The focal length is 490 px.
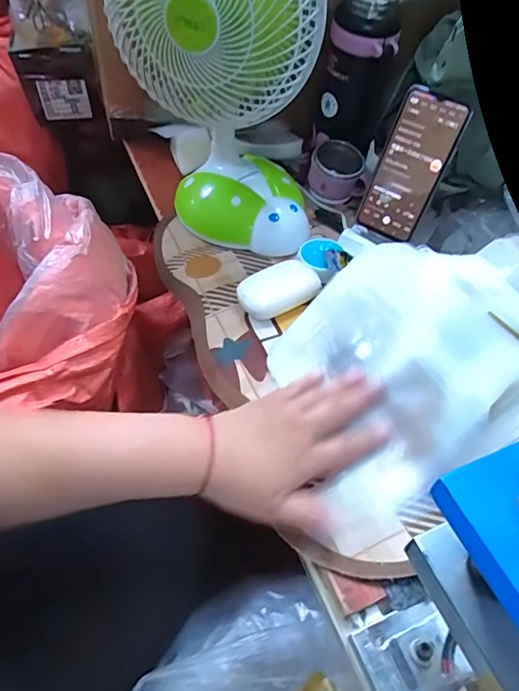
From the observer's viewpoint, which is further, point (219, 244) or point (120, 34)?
point (219, 244)

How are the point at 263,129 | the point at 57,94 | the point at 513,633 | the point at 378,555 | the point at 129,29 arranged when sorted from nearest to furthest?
the point at 513,633 → the point at 378,555 → the point at 129,29 → the point at 263,129 → the point at 57,94

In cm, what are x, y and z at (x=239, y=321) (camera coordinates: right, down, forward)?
(-2.2, -2.6, 52.9)

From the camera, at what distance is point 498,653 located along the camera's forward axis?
220 millimetres

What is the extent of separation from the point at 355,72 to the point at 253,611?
0.620 metres

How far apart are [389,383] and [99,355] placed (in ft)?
0.928

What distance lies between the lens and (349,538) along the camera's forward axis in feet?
1.287

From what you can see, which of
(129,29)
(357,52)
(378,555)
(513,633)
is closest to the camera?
(513,633)

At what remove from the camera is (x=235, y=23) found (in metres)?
0.424

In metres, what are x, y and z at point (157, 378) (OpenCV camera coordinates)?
(-0.139, 0.045, 0.664)

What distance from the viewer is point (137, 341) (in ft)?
2.145

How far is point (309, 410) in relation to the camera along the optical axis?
1.399ft

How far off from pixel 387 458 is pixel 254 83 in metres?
0.379

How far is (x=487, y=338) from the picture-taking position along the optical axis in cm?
42.2

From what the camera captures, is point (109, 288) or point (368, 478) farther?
point (109, 288)

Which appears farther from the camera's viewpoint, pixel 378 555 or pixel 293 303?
pixel 293 303

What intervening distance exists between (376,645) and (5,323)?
412 millimetres

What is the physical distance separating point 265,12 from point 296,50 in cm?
4.4

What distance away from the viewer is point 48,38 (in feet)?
2.359

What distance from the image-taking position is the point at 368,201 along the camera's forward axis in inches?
23.30

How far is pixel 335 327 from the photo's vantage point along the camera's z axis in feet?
1.520

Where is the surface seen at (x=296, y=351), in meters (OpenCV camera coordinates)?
(0.035, 0.005, 0.468)

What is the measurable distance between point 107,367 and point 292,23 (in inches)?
14.24
